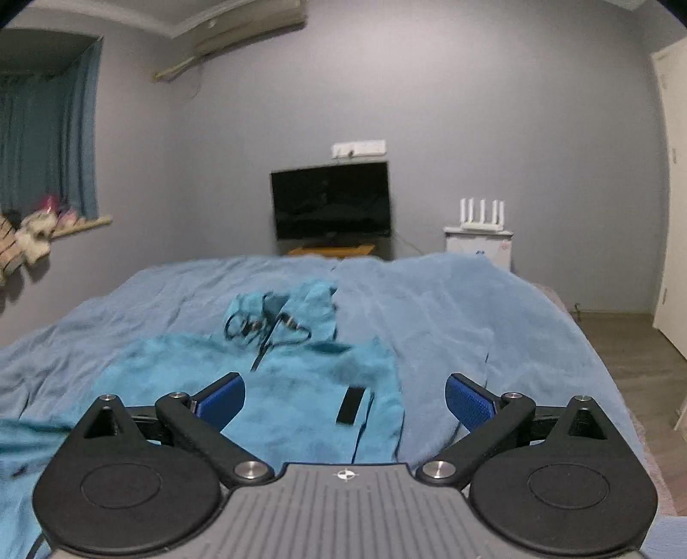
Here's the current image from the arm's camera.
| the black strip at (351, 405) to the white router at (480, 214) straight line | 207cm |
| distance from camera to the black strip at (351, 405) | 44cm |
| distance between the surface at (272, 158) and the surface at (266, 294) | 200cm |
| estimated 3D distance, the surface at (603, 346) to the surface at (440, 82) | 218cm |
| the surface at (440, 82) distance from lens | 188cm |
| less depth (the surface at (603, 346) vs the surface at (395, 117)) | the surface at (603, 346) |
